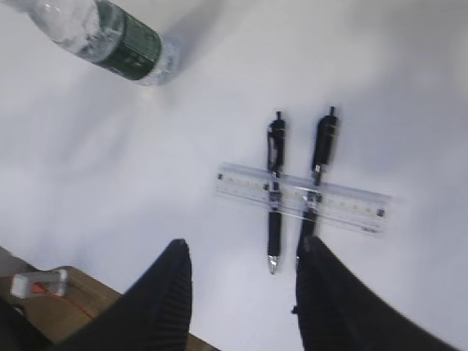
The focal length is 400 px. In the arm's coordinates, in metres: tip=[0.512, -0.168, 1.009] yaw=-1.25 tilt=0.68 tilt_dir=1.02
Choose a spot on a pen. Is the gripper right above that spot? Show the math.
Pen: pixel (276, 129)
Spot straight below the gripper: (364, 215)
Offset right in the image ~ -0.075 m
Offset up in the image ~ 0.076 m
Image right, in the arm's axes = (cos(yaw), sin(yaw)) = (cos(-1.25), sin(-1.25)) = (0.315, -0.949)
Image up, in the arm's axes = (-sin(yaw), cos(yaw)) = (0.949, 0.315)
Move = offset right * image right + offset up * image up = -0.075 * (0.315, -0.949) + 0.076 * (0.949, 0.315) = (0.048, 0.095) m
Target = tip + move = (0.512, -0.168) + (0.048, 0.095) = (0.560, -0.073) m
Distance to move = sqrt(0.048**2 + 0.095**2) = 0.106 m
Lined up (within 0.02 m)? 0.106 >= 0.02, so no
